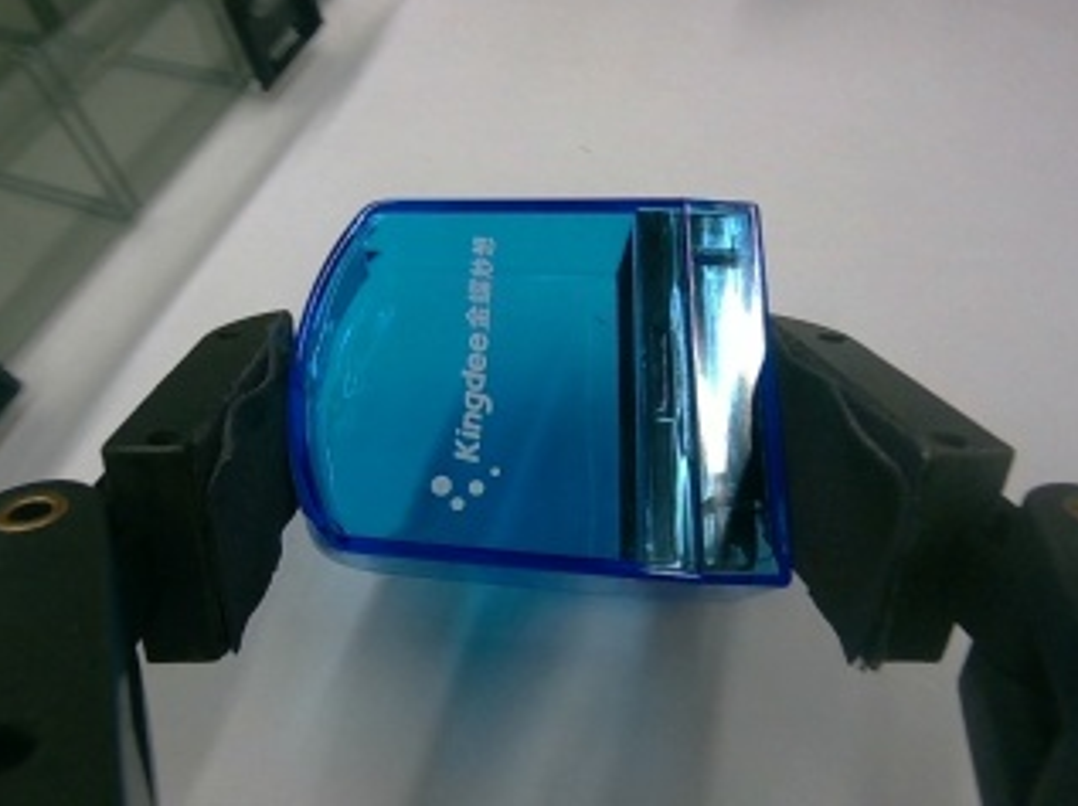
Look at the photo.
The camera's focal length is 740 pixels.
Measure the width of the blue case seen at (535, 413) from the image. Around 2.4 in, I'd say.
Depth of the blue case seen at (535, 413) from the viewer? About 3.6 in.
